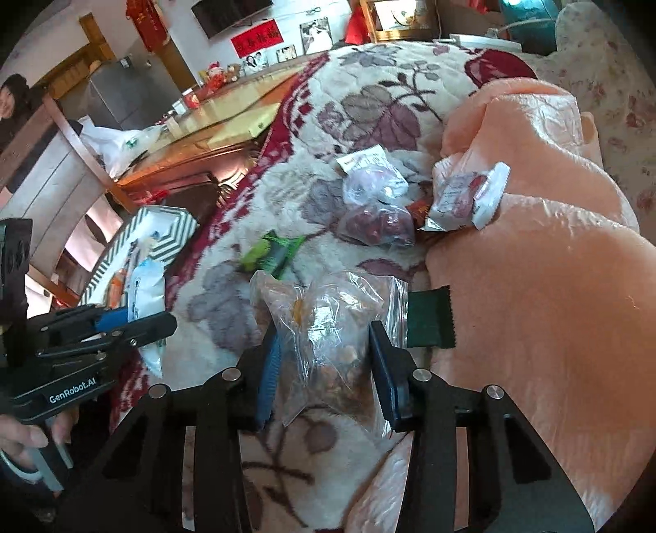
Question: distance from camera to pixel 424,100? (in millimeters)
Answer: About 294 mm

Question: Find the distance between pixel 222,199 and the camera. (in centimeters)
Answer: About 41 cm

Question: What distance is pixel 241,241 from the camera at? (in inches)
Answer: About 12 in

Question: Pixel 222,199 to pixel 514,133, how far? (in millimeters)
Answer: About 431 mm

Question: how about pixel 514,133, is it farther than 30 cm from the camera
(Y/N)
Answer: N

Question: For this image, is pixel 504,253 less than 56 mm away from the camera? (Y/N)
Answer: N

